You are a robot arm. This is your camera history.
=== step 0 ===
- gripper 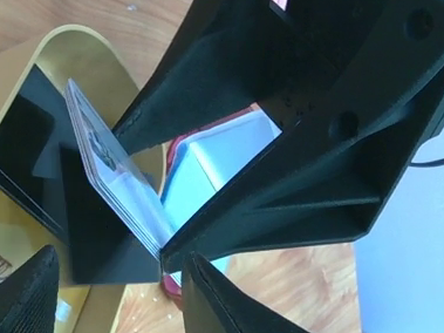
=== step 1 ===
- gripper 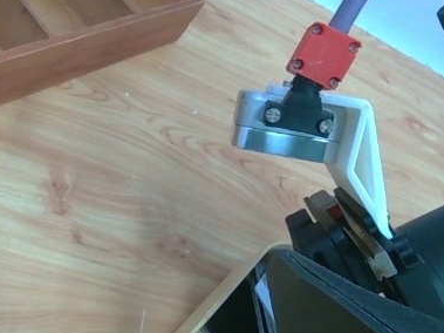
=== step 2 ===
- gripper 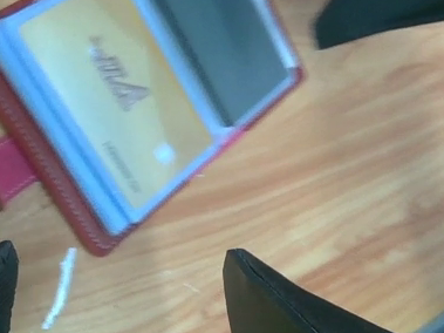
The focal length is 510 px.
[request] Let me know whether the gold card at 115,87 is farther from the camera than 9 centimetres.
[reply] yes
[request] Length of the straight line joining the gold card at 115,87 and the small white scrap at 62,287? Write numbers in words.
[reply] eight centimetres
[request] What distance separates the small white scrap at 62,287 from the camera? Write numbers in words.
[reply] nineteen centimetres
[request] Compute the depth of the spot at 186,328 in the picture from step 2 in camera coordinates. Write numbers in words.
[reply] twenty-three centimetres
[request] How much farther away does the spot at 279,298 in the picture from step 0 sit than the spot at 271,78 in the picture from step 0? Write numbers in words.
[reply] twenty-eight centimetres
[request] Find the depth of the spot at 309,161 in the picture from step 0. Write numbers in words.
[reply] seventeen centimetres
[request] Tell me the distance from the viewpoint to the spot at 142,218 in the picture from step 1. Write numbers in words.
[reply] thirty-four centimetres
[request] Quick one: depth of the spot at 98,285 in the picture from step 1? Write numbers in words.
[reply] twenty-nine centimetres
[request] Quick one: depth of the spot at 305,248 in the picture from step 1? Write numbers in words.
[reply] twenty centimetres
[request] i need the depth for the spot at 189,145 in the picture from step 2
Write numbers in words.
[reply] twenty-three centimetres
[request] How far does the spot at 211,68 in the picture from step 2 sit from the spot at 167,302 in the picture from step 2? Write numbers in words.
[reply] eleven centimetres
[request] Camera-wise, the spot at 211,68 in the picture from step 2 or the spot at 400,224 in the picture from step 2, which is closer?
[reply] the spot at 211,68 in the picture from step 2
